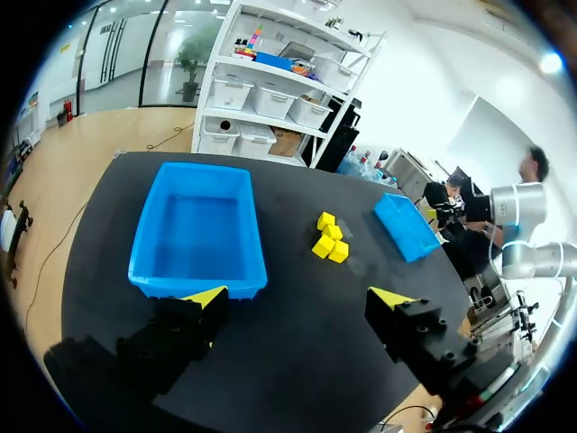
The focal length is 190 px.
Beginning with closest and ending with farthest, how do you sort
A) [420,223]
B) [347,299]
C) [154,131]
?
[347,299]
[420,223]
[154,131]

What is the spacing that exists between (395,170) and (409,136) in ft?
2.00

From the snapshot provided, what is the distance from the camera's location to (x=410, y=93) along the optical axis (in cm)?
178.6

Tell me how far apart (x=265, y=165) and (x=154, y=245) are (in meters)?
0.37

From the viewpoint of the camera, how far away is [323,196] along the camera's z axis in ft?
1.72

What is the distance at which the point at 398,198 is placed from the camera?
596mm

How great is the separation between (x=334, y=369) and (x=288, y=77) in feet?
5.06

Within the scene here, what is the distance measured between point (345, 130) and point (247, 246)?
5.659 ft

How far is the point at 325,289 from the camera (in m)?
0.32

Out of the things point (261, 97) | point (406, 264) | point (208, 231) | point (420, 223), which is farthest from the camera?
point (261, 97)

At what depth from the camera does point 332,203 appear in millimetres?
519

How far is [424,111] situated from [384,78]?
3.008ft

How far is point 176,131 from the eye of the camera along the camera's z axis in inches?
64.88

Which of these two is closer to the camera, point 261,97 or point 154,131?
point 261,97

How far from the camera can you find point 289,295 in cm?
28.7

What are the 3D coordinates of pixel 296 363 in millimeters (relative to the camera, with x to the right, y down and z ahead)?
(-1, 200, 212)

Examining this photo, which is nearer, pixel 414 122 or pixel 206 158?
pixel 206 158

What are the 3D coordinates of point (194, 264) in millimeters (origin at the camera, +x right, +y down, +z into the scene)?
(-154, 66, 249)

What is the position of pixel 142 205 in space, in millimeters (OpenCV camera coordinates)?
(-289, -29, 268)

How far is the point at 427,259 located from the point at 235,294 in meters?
0.65

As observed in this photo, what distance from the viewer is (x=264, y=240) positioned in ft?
1.12

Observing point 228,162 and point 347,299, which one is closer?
point 347,299

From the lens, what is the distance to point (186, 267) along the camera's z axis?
0.24 metres
